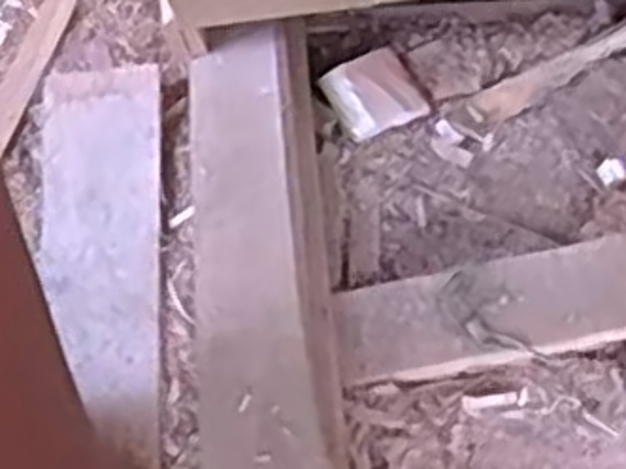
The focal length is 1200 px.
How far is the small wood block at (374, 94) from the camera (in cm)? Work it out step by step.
Edge pixels: (336, 117), (413, 75)
Physical span ≈ 9.4 cm
Apparent span = √((413 - 336)² + (117 - 75)²) = 88 px
Distance = focal length · physical span / apparent span = 1200 · 9.4 / 88 = 128.2 cm
